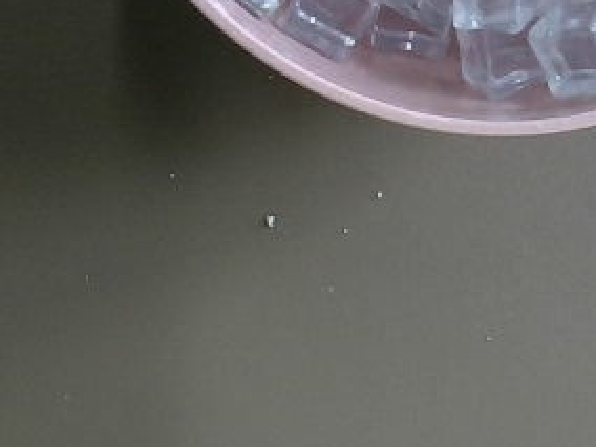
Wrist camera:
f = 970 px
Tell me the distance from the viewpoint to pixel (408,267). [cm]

33.0cm.

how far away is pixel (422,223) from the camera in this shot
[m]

Approximately 0.329m.

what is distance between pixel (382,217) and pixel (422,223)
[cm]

Roughly 1.4cm.

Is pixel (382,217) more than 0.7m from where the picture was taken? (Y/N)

N

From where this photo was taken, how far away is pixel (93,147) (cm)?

Somewhere near 33.1cm.

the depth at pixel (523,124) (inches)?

It's about 8.9in away.

